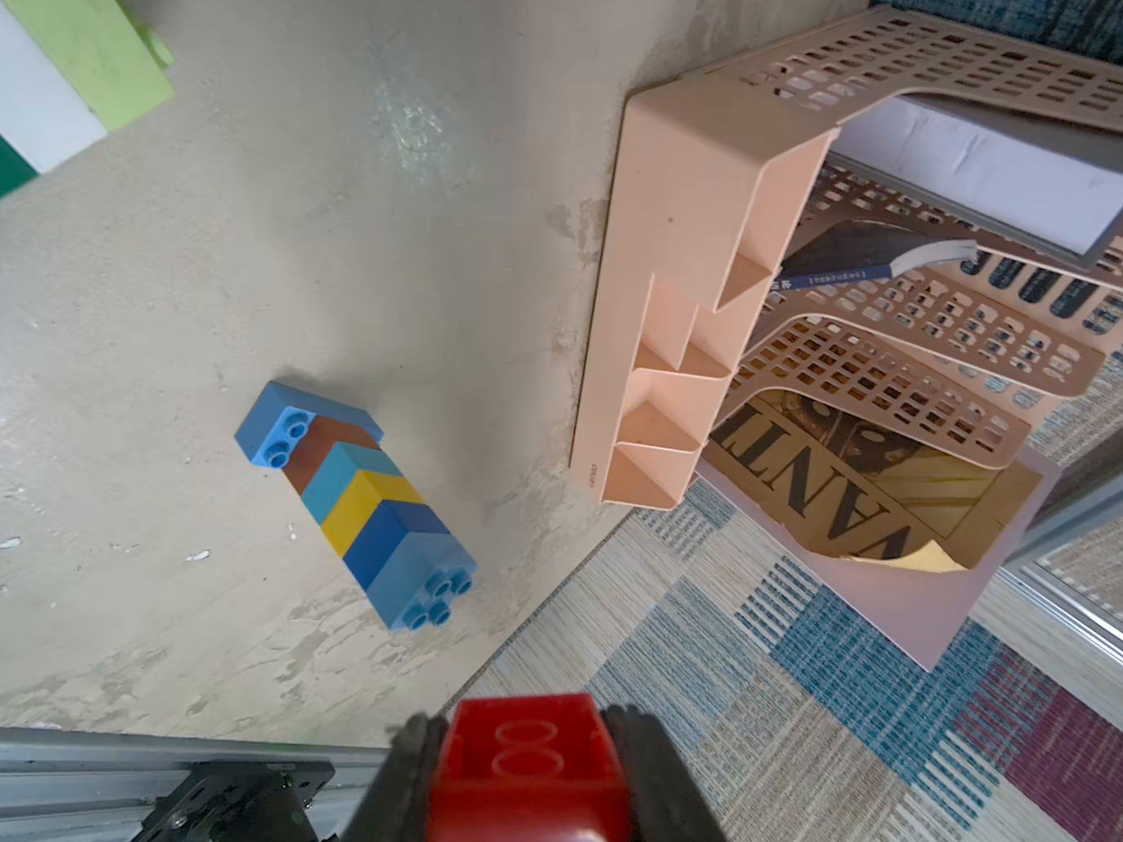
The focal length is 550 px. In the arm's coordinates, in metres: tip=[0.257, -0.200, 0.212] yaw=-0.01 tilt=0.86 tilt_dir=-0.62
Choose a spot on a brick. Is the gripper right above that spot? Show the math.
Brick: at (526, 794)
Spot straight below the gripper: (526, 726)
Error right in the image: about -0.007 m
Error up in the image: about 0.015 m, after correcting for the viewing angle (in raw pixels, the point is below the landing spot)
Image right, in the arm's axes = (cos(yaw), sin(yaw)) = (cos(-0.01), sin(-0.01)) = (1.000, -0.010)
Image up, in the arm's axes = (-sin(yaw), cos(yaw)) = (0.010, 1.000)
Move = error right * image right + error up * image up = -0.007 * (1.000, -0.010) + 0.015 * (0.010, 1.000) = (-0.007, 0.015) m
Target = tip + move = (0.257, -0.200) + (-0.007, 0.015) = (0.250, -0.185) m
Length of the move = sqrt((-0.007)^2 + 0.015^2) = 0.017 m
Lined up (within 0.02 m)? 0.017 < 0.02, so yes
